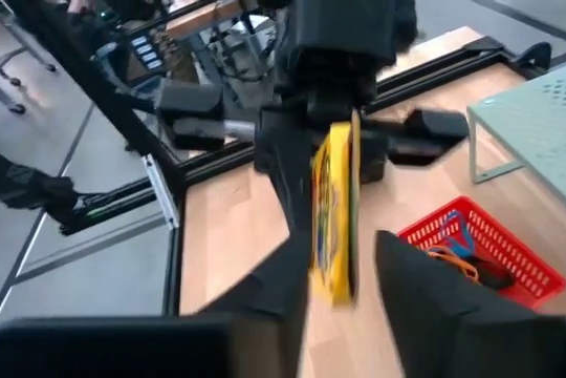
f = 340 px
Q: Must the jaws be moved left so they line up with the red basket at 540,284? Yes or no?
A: No
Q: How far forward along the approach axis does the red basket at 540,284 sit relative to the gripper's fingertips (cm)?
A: 21.6 cm
